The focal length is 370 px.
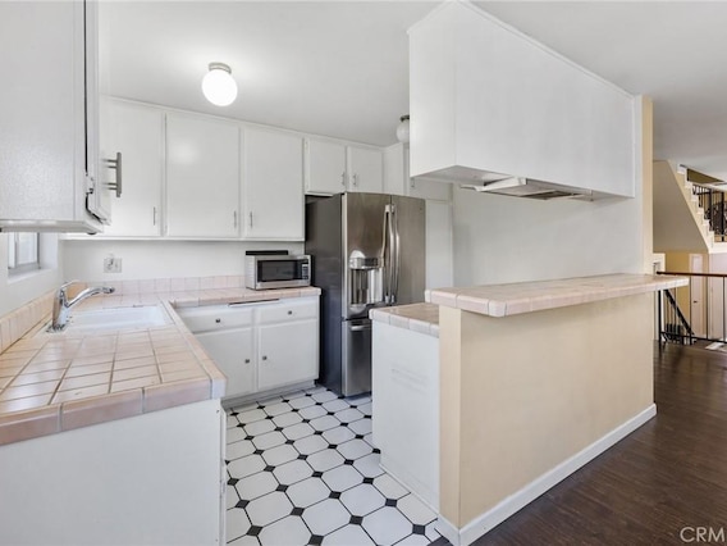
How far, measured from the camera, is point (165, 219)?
2.89m

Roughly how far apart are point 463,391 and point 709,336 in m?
9.42

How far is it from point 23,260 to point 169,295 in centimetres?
96

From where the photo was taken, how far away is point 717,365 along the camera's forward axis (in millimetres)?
3743

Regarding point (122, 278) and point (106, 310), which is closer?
point (106, 310)

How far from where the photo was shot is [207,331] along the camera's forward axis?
9.14ft

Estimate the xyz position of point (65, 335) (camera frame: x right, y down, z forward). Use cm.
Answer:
(-126, 26, 158)

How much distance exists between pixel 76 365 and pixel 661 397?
3913mm

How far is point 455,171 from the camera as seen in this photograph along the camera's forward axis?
5.97ft

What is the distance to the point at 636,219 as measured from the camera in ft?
8.53

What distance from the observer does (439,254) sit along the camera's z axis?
3996 mm

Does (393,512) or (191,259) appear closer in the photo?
(393,512)

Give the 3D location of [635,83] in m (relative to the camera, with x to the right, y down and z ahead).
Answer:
(1.84, -1.28, 2.46)

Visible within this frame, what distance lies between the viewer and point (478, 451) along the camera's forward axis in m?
1.62

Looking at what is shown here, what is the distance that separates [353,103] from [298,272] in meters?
1.49

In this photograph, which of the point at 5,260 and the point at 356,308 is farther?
the point at 356,308

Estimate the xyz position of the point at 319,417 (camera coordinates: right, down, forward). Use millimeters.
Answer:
(-331, 1083, 2777)

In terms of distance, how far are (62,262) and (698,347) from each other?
6.51 m

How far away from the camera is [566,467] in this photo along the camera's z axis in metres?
2.00

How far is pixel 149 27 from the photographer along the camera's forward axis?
1.88 m

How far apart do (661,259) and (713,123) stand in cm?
436

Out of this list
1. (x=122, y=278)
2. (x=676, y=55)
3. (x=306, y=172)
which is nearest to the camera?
(x=676, y=55)

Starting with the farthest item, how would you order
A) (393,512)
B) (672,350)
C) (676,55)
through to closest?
(672,350), (676,55), (393,512)
